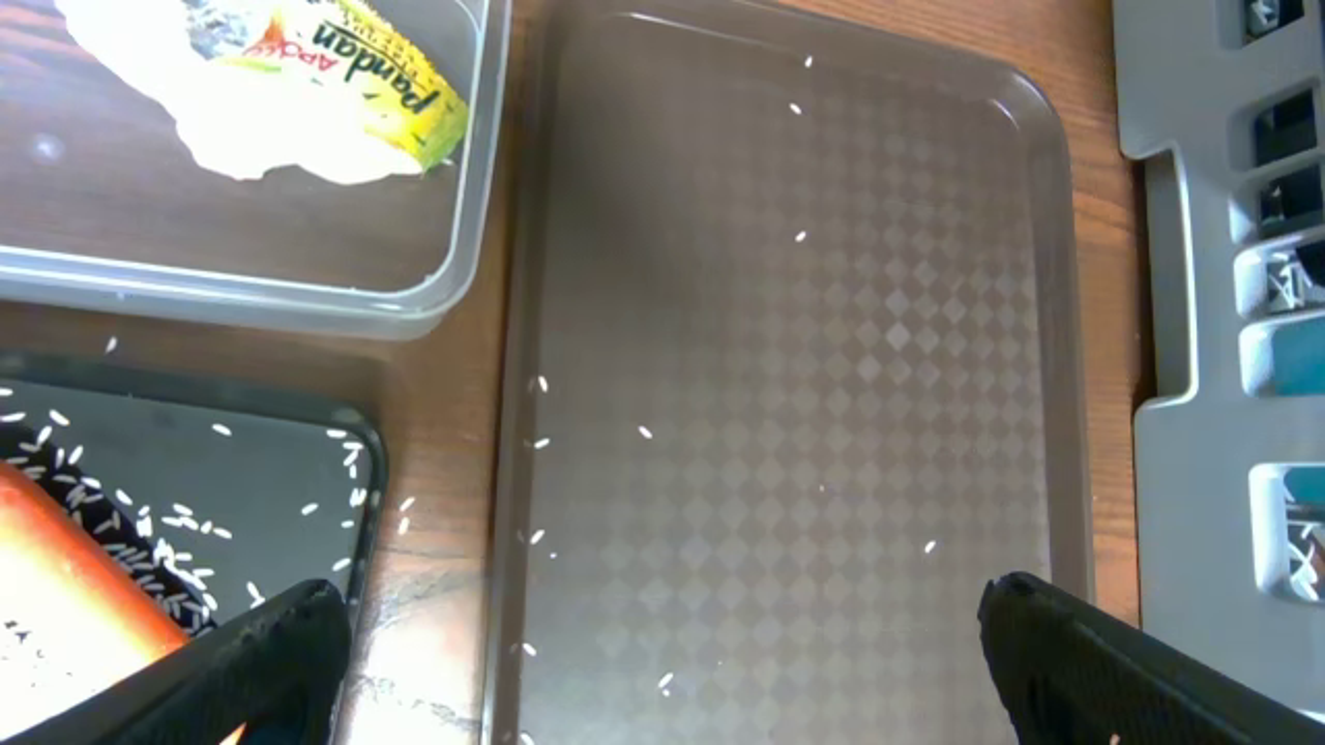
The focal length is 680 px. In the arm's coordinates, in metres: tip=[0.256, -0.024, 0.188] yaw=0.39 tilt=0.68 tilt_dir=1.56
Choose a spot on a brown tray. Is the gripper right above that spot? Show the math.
Brown tray: pixel (831, 373)
Where the gripper would land: (523, 526)
Offset right in the image ≈ 0.145 m
Offset up in the image ≈ 0.073 m
Image right, in the arm's axes = (cos(yaw), sin(yaw)) = (cos(0.39), sin(0.39)) = (0.925, 0.380)
Image up, in the arm's axes = (-sin(yaw), cos(yaw)) = (-0.380, 0.925)
Move = offset right × image right + offset up × image up = 0.145 × (0.925, 0.380) + 0.073 × (-0.380, 0.925) = (0.106, 0.123) m
New position = tip + move = (0.256, -0.024) + (0.106, 0.123) = (0.362, 0.099) m
Length of the move = √(0.106² + 0.123²) = 0.162 m
Lined up (within 0.02 m)? 0.162 ≥ 0.02, so no
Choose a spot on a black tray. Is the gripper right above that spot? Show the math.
Black tray: pixel (208, 448)
Where the gripper would land: (523, 526)
Offset right in the image ≈ -0.117 m
Offset up in the image ≈ 0.029 m
Image right, in the arm's axes = (cos(yaw), sin(yaw)) = (cos(0.39), sin(0.39)) = (0.925, 0.380)
Image up, in the arm's axes = (-sin(yaw), cos(yaw)) = (-0.380, 0.925)
Move = offset right × image right + offset up × image up = -0.117 × (0.925, 0.380) + 0.029 × (-0.380, 0.925) = (-0.119, -0.018) m
New position = tip + move = (0.256, -0.024) + (-0.119, -0.018) = (0.137, -0.042) m
Length of the move = √((-0.119)² + (-0.018)²) = 0.120 m
Lined up (within 0.02 m)? 0.120 ≥ 0.02, so no
